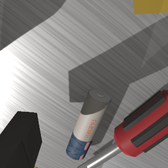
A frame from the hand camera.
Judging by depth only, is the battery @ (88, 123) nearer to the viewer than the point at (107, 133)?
yep

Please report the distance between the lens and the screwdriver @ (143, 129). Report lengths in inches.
3.9 inches

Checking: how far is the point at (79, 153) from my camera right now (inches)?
4.7 inches

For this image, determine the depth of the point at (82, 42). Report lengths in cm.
10.2 centimeters

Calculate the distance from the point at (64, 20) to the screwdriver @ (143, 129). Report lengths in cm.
7.3 centimeters

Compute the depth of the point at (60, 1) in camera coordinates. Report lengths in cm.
9.2 centimeters

